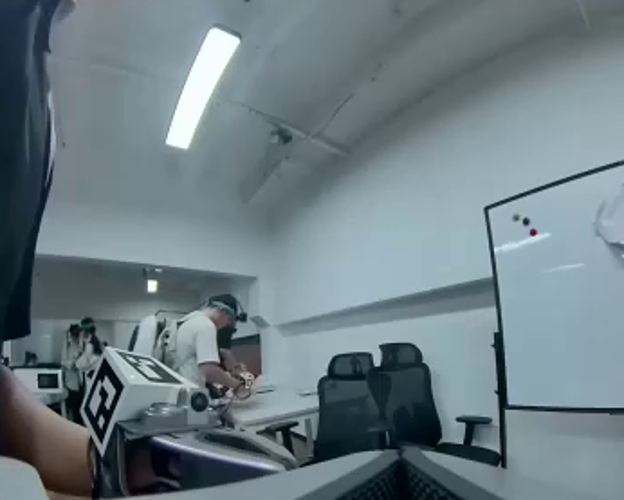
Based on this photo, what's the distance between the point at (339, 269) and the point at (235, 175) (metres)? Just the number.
1.91
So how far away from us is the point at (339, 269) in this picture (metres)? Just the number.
2.58
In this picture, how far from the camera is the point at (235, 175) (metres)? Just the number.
3.58
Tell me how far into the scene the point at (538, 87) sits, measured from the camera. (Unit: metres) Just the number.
1.31
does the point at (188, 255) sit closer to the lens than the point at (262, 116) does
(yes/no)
no
